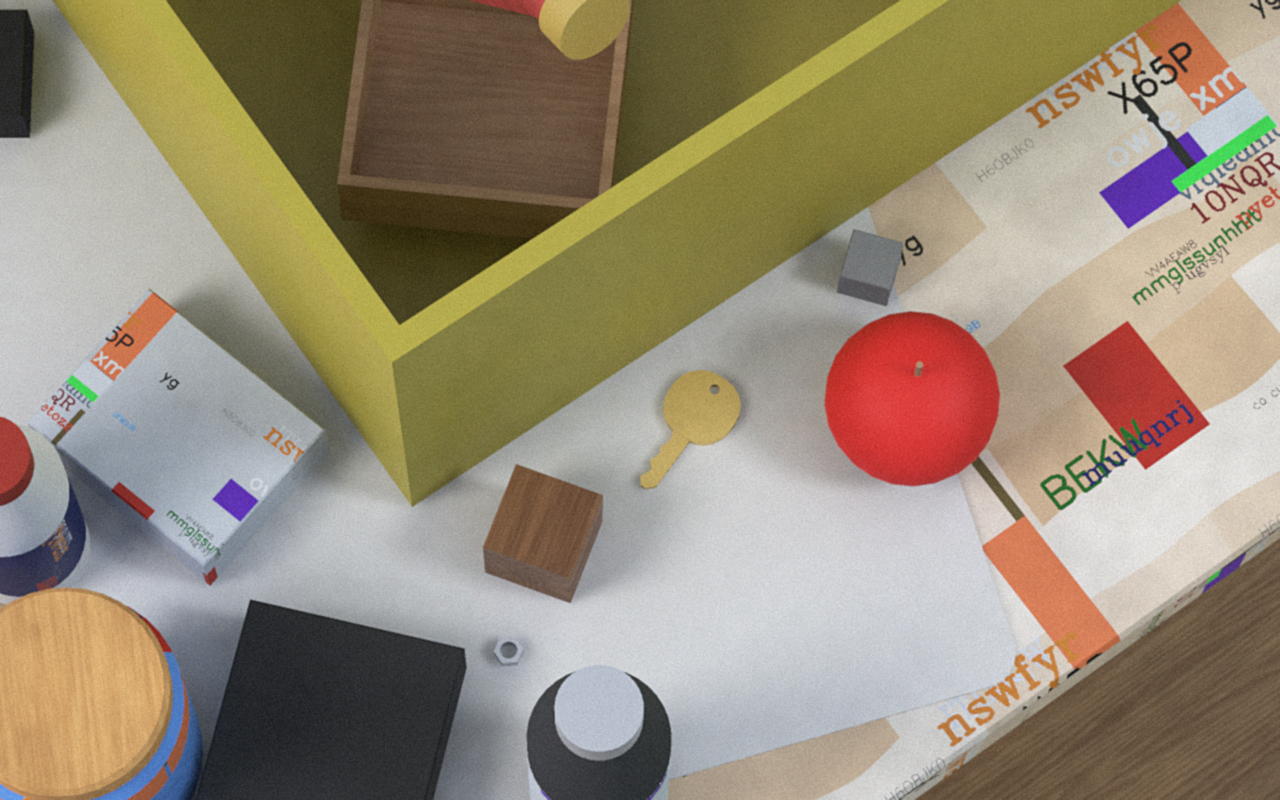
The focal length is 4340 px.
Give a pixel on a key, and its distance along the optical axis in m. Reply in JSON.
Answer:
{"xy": [694, 419], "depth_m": 1.634}

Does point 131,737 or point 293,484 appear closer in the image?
point 131,737

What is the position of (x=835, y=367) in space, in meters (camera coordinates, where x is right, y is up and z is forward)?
(0.072, 0.012, 1.599)

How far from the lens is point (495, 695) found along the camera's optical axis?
160.3 cm

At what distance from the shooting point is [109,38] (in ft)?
5.28

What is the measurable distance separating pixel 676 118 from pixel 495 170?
0.08 m

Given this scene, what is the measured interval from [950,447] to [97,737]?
32.9cm

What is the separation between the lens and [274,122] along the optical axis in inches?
65.72

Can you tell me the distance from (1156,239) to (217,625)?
0.39 meters

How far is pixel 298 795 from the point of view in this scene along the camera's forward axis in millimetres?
1560

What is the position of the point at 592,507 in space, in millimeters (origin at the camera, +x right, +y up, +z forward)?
(-17, -39, 1590)

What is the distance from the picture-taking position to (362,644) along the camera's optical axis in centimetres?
157.8

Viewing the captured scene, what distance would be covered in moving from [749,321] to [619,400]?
0.06m

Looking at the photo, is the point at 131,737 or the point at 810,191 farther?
the point at 810,191

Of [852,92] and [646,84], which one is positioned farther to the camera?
[646,84]

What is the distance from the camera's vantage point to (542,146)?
163.7 centimetres

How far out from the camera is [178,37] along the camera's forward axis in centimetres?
150.0

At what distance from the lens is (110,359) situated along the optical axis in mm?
1612

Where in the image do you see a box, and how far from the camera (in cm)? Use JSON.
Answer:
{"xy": [180, 436], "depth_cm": 160.3}
